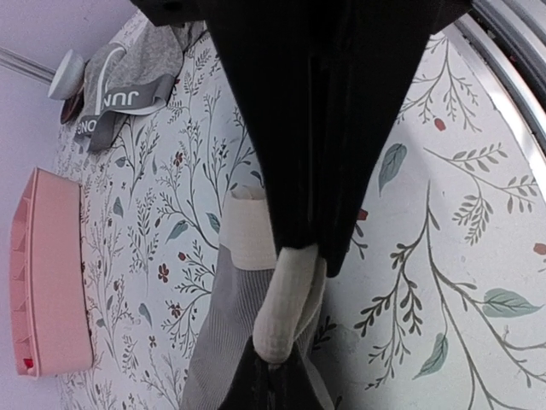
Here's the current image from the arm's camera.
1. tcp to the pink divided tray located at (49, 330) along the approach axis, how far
about 10.0 cm
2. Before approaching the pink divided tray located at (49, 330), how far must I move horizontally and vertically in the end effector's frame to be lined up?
left 26.5 cm, down 16.3 cm
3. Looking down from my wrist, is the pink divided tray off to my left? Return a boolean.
true
